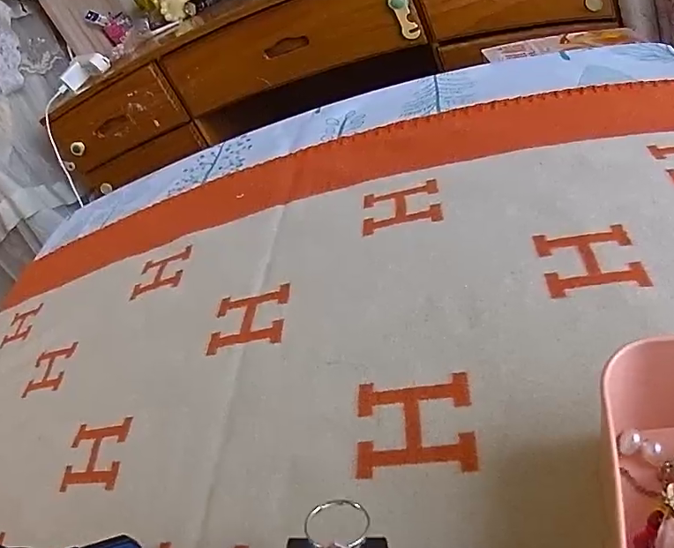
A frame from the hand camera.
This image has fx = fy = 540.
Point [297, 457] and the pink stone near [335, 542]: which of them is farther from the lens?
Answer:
point [297, 457]
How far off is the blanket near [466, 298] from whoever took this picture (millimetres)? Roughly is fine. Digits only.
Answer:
234
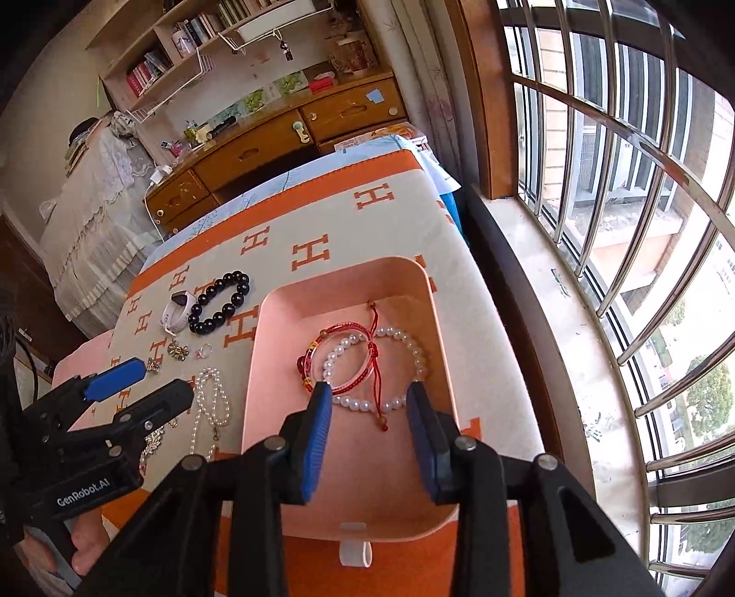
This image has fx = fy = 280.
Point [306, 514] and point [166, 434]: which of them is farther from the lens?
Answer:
point [166, 434]
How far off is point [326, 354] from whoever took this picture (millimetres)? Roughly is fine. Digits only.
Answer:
216
